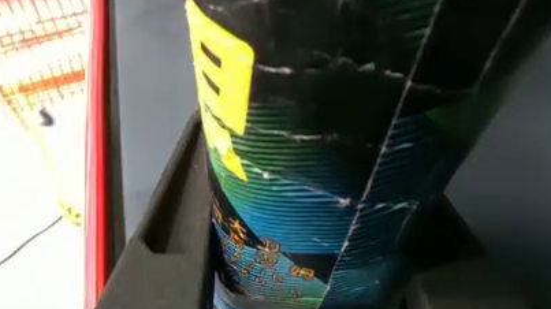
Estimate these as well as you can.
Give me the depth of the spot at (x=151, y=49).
28.4 centimeters
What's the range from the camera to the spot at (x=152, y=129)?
23.7 centimeters
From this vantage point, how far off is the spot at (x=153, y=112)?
24.6 centimeters
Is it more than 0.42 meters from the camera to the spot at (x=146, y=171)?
no
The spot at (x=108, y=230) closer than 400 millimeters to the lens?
yes
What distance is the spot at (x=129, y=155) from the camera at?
22.7 centimeters
